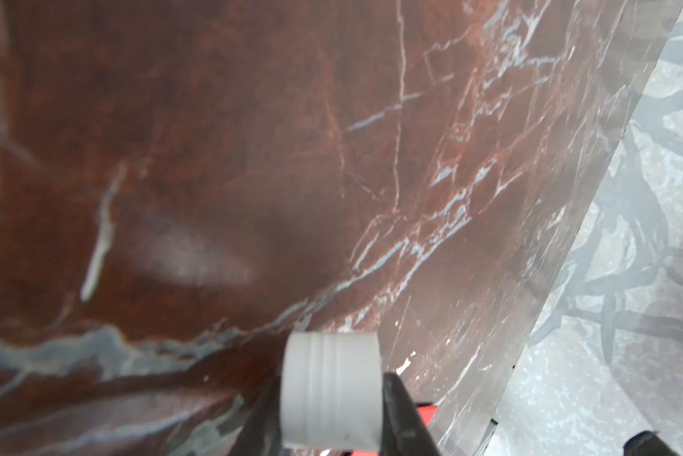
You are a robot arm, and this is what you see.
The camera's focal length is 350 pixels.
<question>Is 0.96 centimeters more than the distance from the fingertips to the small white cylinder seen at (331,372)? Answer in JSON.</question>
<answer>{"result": false}</answer>
